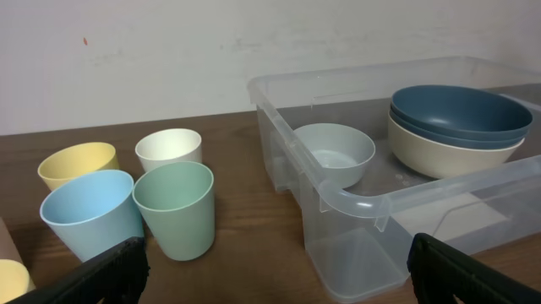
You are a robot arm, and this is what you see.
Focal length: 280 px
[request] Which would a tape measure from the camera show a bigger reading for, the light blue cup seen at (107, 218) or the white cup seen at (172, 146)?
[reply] the white cup
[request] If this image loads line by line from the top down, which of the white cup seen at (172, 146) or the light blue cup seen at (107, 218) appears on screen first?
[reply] the white cup
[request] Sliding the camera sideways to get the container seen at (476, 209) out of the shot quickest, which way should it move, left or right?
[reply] left
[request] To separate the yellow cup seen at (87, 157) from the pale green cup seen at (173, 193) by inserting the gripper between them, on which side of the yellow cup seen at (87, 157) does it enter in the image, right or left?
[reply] right
